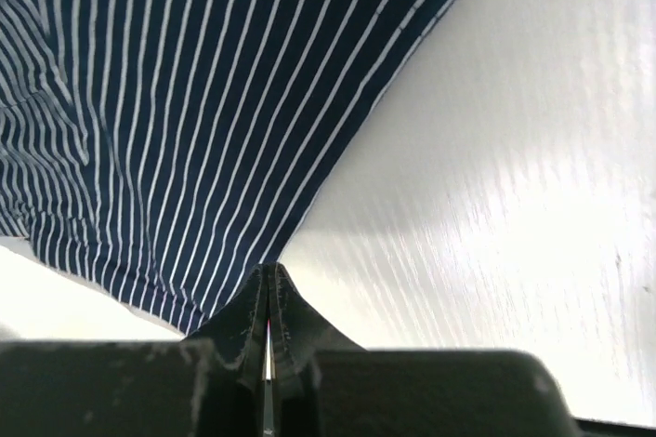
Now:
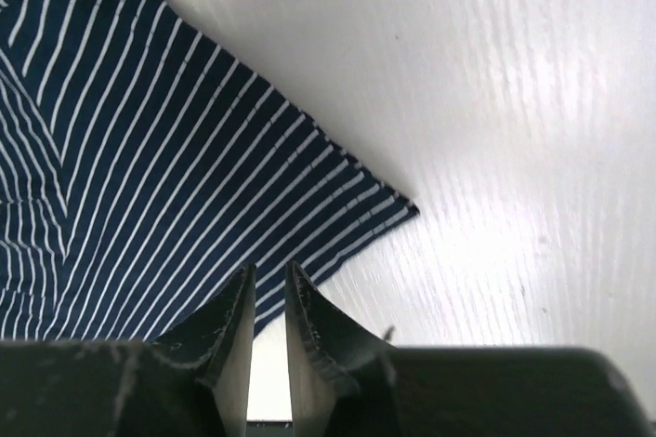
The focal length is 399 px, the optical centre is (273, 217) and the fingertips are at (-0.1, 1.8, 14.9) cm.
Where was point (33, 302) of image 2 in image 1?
[77, 226]
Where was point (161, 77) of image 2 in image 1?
out of view
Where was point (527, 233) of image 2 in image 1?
[633, 187]
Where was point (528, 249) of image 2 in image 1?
[632, 207]
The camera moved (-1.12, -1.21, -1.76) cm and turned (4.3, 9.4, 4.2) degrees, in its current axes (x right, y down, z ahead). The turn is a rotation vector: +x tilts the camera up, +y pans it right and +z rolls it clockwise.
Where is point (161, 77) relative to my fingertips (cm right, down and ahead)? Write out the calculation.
Same point in image 1: out of view, so can't triangulate
Depth: about 13.5 cm
Right of the camera = (x - centre x) * depth / focal length = (161 - 273) * 13.5 / 399 = -3.8 cm
Down from the camera = (y - centre y) * depth / focal length = (77 - 217) * 13.5 / 399 = -4.7 cm
Offset = (right, down, depth) - fingertips = (-3.8, -4.7, 13.5) - (-0.1, 1.8, 14.9) = (-3.7, -6.5, -1.4) cm
Is that point where the fingertips would close? no
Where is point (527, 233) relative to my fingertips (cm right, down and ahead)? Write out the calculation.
Same point in image 1: (633, 187)
Lens distortion: small
Without the rotation = (633, 187) rotated by (-4.3, -9.4, -4.2) degrees = (526, 198)
Disparity in y = 198 - 233 = -35 px
Pixels from centre = 198 - 217 = -19 px
Depth = (focal length * move down - pixels from centre * move ahead) / disparity = (399 * (-1.21) - (-19) * (-1.76)) / (-35) = (-482.79 - 33.44) / (-35) = -516.23 / (-35) = 14.7 cm
Right of the camera = (x - centre x) * depth / focal length = (527 - 273) * 14.7 / 399 = 9.4 cm
Down from the camera = (y - centre y) * depth / focal length = (233 - 217) * 14.7 / 399 = 0.6 cm
Offset = (right, down, depth) - fingertips = (9.4, 0.6, 14.7) - (-0.1, 1.8, 14.9) = (9.5, -1.2, -0.2) cm
Is that point where the fingertips would close? no
